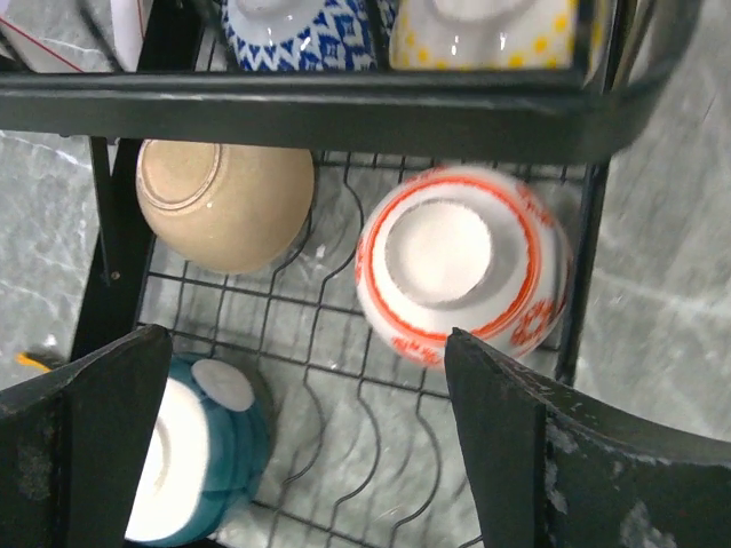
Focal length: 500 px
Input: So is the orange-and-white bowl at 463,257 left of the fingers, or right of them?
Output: Right
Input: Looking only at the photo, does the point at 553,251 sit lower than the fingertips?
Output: No
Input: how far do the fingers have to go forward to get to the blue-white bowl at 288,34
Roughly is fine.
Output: About 0.20 metres
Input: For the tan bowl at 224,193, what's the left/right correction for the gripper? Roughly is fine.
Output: Left by 0.05 metres
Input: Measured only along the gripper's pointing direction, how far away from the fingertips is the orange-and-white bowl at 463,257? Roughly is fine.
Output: About 0.06 metres
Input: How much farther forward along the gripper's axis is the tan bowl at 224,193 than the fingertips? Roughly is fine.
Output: About 0.13 metres
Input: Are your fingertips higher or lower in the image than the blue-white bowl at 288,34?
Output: Lower
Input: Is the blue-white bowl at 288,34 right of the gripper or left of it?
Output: Left
